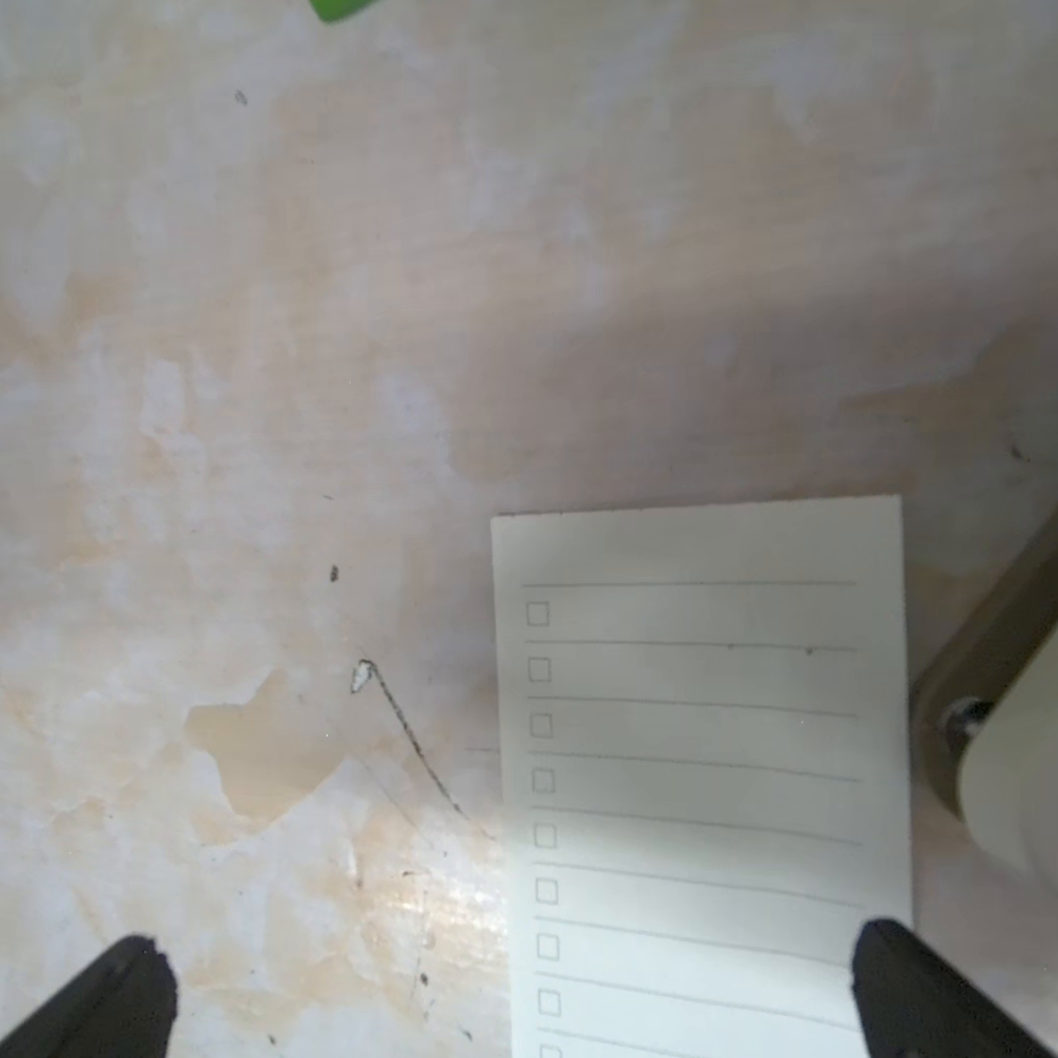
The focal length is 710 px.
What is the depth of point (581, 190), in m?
0.14
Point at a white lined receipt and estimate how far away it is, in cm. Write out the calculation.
Pixel: (700, 638)
Endpoints: (509, 873), (909, 858)
Size in the image = sqrt((909 - 509)^2 + (873 - 858)^2) = 400 px
Actual size ≈ 7.2 cm
Distance from the camera = focal length * actual size / size in the image = 710 * 7.2 / 400 = 12.8 cm
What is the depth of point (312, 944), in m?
0.16
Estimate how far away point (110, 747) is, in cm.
18.0
